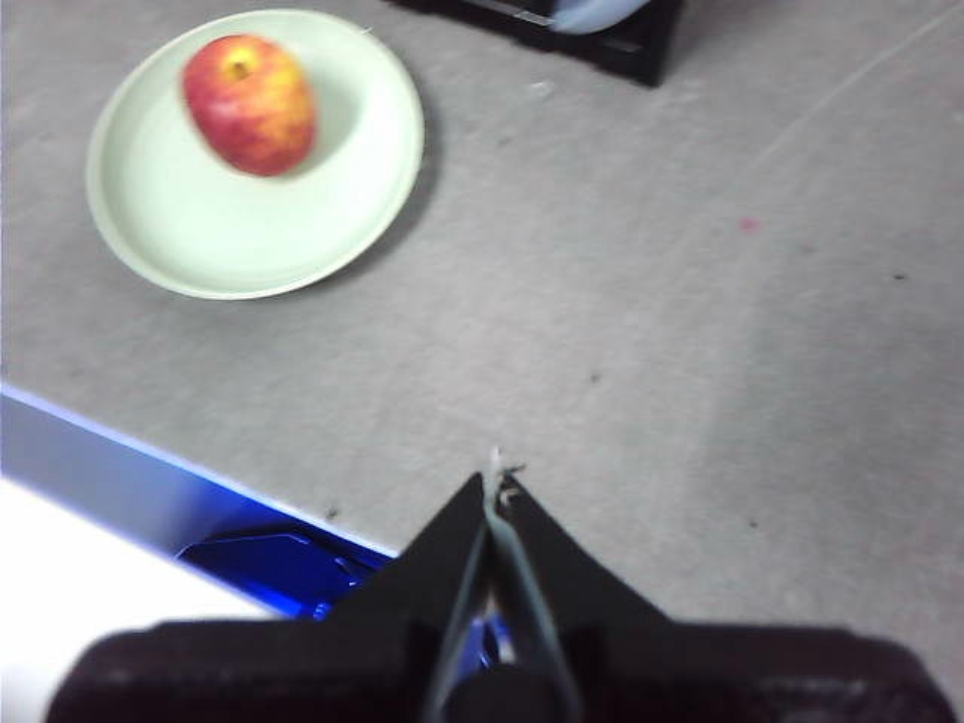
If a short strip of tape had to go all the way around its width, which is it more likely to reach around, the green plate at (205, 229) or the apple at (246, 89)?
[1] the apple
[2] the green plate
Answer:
[1] the apple
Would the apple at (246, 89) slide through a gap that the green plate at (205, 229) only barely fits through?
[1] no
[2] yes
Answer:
[2] yes
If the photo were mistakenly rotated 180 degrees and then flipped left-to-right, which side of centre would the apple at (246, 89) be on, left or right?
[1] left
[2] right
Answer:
[1] left
